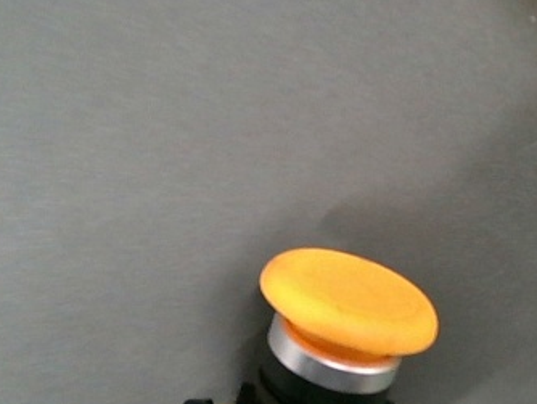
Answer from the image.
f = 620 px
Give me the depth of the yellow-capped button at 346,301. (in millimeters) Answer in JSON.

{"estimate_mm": 129}

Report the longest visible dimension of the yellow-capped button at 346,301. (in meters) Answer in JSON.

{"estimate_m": 0.039}

